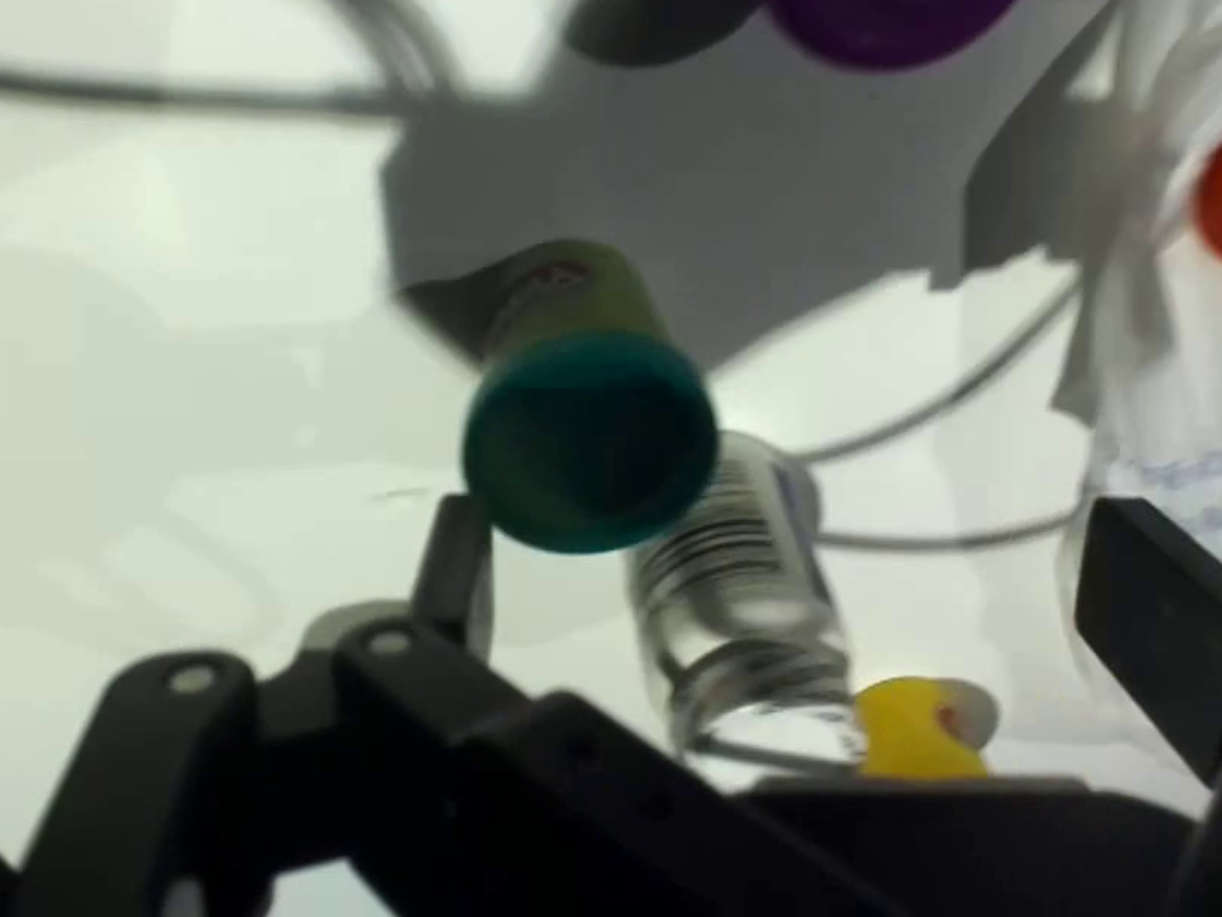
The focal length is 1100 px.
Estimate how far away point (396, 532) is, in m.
0.291
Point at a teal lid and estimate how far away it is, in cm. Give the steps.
Position in the image: (588, 426)
Edge pixels: (463, 442), (717, 442)
Apparent size = 717 − 463 = 254 px
True size ≈ 4.9 cm
Distance = focal length × true size ÷ apparent size = 1100 × 4.9 ÷ 254 = 21.2 cm
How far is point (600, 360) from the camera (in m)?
0.205
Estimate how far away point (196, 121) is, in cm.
22.2
